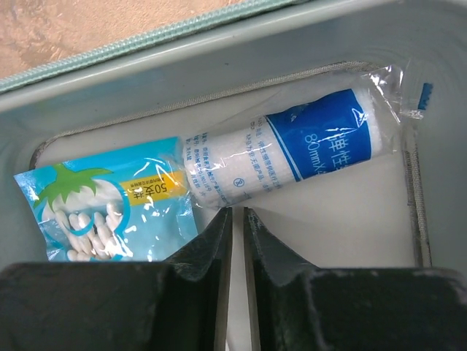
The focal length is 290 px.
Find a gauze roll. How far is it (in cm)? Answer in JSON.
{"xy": [328, 134], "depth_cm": 11.2}
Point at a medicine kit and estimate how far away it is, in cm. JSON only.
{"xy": [222, 88], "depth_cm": 13.4}
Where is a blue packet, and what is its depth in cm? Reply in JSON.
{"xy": [117, 205], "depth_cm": 15.1}
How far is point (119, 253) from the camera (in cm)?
15.2
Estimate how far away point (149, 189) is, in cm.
14.9
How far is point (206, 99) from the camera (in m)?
0.145
